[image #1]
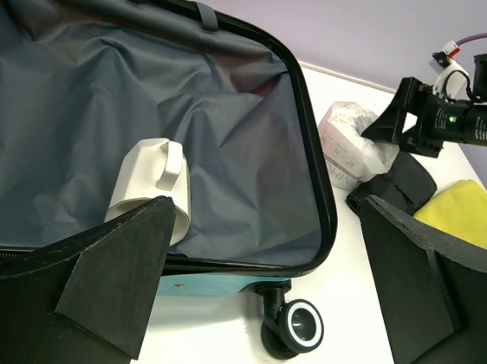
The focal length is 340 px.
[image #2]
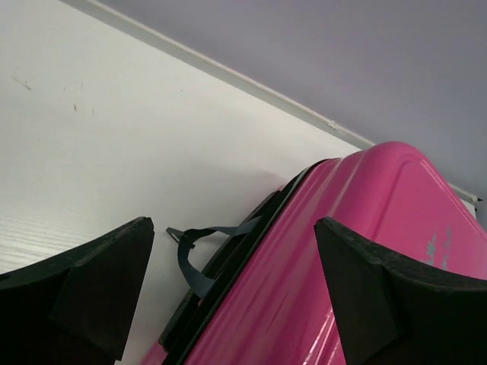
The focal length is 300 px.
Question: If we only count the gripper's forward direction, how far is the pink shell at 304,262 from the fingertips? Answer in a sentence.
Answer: The forward distance from the fingertips along the gripper's pointing direction to the pink shell at 304,262 is 7mm.

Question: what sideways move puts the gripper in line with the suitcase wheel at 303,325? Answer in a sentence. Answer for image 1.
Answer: The left-right offset of the suitcase wheel at 303,325 with respect to the end effector is 32mm right.

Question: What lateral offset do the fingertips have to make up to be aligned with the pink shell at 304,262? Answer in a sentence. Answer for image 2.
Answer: Compared with the fingertips, the pink shell at 304,262 sits off to the side by 47mm right.

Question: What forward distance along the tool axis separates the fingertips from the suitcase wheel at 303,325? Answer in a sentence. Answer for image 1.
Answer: The suitcase wheel at 303,325 lies ahead of the gripper tips, along the gripper axis, by 11mm.

